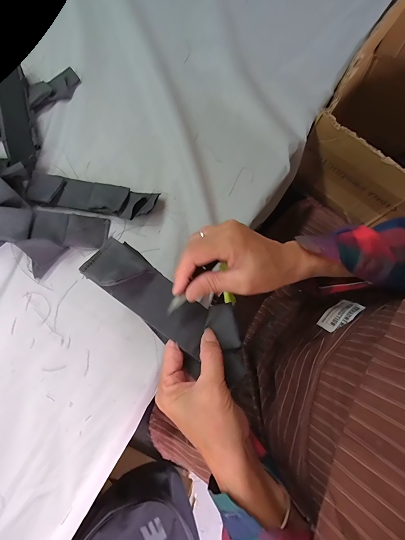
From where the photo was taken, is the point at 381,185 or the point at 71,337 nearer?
the point at 71,337

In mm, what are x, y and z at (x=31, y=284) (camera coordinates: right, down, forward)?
(-235, 17, 381)

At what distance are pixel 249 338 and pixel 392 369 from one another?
10.17 inches

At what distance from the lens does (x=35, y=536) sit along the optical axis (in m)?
0.33

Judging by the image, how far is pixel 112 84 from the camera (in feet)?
1.43

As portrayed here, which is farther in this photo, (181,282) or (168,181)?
(168,181)

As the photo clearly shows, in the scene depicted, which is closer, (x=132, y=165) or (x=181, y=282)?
(x=181, y=282)

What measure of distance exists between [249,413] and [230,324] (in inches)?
8.03

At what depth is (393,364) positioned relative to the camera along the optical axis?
0.20 m

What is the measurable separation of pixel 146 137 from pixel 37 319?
12.21 inches

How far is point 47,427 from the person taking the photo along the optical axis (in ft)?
1.15

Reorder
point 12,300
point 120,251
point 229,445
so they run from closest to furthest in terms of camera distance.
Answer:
point 229,445, point 120,251, point 12,300

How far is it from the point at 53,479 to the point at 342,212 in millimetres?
612

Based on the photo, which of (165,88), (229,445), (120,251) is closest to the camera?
(229,445)

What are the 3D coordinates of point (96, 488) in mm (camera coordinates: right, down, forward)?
(-123, 252, 341)

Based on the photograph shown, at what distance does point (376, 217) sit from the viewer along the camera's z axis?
48.4 cm

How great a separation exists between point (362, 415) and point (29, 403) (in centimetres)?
37.0

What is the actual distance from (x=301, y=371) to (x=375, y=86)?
2.720 feet

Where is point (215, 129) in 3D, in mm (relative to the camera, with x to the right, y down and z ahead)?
(21, -226, 409)

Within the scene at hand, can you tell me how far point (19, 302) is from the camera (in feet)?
1.24

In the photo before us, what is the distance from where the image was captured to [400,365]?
20.1 cm

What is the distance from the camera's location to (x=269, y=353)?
41.9 centimetres

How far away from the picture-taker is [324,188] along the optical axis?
0.51m
